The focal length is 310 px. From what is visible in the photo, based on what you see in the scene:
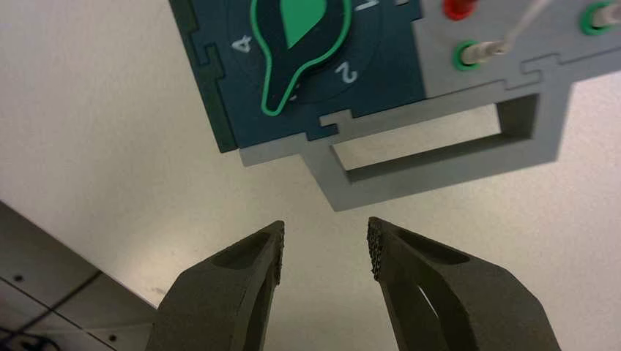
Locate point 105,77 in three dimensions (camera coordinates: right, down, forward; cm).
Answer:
(-16.3, -8.1, 25.2)

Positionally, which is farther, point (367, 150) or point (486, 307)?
point (367, 150)

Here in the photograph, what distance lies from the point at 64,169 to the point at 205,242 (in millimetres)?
140

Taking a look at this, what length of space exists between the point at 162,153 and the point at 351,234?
0.574 ft

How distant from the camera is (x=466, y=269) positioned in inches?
3.28

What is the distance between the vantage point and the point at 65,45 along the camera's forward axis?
0.25 metres

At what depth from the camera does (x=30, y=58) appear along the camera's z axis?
0.25 metres

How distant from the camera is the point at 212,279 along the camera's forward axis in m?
0.08

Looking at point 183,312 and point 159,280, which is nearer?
point 183,312

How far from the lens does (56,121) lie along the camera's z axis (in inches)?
10.38

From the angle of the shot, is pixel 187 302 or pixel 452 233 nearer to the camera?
pixel 187 302

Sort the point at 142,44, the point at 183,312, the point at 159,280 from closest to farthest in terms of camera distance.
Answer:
the point at 183,312 < the point at 142,44 < the point at 159,280

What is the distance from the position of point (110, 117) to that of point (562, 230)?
387mm

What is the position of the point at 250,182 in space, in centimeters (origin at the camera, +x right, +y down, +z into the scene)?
(-4.7, 0.4, 26.4)

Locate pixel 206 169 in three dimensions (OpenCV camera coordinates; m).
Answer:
(-0.085, -0.007, 0.264)

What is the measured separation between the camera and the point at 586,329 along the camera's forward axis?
0.900ft

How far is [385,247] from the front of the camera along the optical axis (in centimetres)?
11.7

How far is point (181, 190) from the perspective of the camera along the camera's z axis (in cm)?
27.1

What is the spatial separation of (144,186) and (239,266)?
0.727ft

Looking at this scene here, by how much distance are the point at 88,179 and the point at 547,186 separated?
0.39m

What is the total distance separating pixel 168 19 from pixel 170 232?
0.18 metres

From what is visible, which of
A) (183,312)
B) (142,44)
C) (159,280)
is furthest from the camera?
(159,280)

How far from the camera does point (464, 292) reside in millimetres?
73
